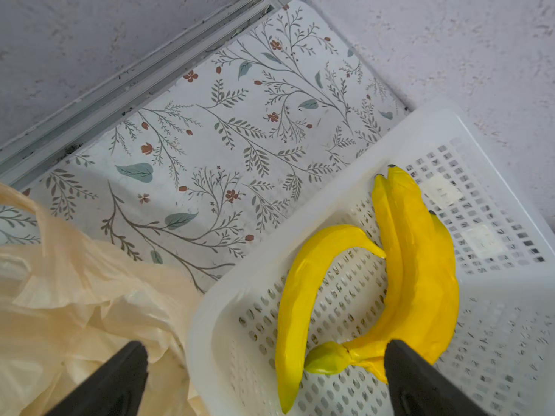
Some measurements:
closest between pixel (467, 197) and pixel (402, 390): pixel (402, 390)
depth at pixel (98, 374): 7 centimeters
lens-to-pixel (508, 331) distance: 27 centimeters
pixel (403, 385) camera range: 9 centimeters
